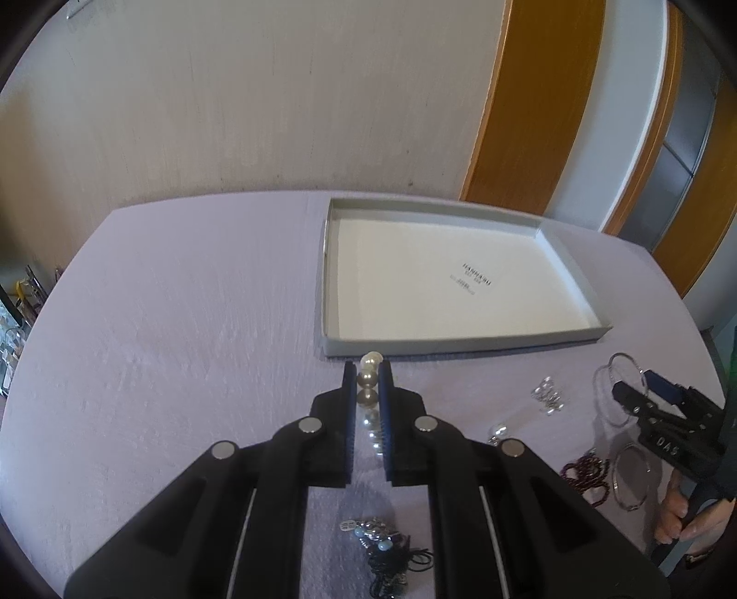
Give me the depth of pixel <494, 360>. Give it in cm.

21.6 centimetres.

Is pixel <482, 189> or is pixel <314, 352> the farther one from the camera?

Pixel <482, 189>.

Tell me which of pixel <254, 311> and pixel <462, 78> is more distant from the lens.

Pixel <462, 78>.

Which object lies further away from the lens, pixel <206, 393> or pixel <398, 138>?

Pixel <398, 138>.

